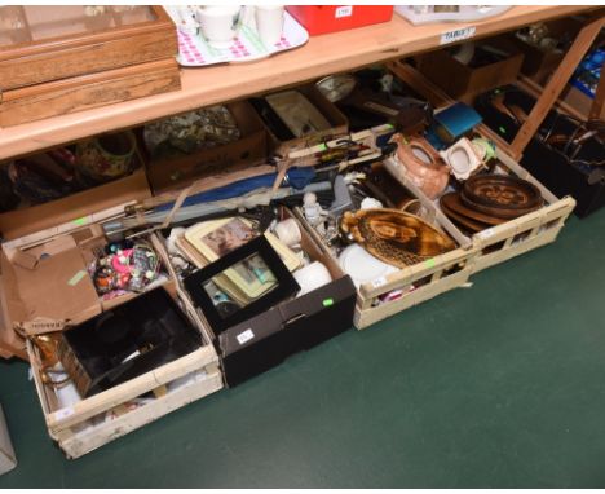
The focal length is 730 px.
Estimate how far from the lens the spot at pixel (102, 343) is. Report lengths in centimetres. 147.3 cm
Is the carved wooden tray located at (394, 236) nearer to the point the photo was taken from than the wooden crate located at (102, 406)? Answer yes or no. no
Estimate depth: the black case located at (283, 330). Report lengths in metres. 1.487 m
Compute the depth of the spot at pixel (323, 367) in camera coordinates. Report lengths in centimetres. 160.4 cm
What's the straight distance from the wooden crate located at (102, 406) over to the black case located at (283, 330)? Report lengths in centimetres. 38.0 cm
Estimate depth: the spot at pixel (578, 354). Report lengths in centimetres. 165.7 cm
